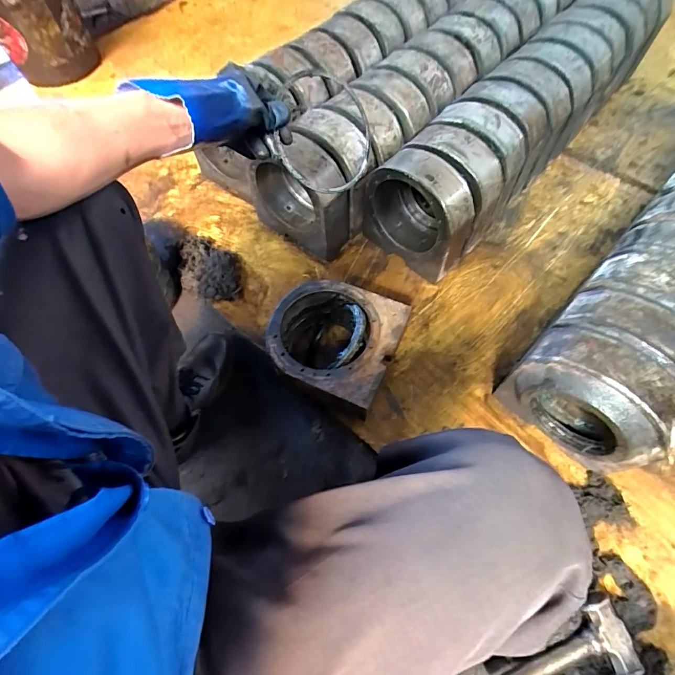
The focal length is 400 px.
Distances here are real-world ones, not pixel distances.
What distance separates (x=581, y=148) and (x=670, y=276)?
0.685m

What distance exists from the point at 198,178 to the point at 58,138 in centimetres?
79.6

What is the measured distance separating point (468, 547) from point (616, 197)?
3.662 feet

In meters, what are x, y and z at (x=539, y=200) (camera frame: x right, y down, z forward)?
(0.525, -0.355, 1.037)

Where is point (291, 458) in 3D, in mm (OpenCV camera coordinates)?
(-88, 232, 763)

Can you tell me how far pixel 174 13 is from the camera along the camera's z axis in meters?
1.472

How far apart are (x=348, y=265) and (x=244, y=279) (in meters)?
0.250

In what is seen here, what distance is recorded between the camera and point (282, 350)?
74.4 centimetres

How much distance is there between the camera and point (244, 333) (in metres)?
0.891

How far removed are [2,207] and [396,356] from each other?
671mm

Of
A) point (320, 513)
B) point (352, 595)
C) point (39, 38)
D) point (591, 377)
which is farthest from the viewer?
point (39, 38)

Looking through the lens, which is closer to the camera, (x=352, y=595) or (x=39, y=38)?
(x=352, y=595)

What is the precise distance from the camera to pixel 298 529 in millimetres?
362

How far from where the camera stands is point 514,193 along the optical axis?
3.298 feet

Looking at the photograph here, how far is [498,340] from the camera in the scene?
2.795 feet

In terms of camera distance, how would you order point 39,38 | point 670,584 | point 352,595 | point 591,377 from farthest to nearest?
point 39,38
point 670,584
point 591,377
point 352,595

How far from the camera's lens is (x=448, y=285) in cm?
92.6

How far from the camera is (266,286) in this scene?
0.939 m

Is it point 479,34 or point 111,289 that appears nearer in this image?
point 111,289

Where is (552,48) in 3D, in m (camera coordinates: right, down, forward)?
(0.491, -0.662, 0.912)

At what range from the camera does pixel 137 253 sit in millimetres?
459

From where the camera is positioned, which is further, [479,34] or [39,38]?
[39,38]

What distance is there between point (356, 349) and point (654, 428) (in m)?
0.450
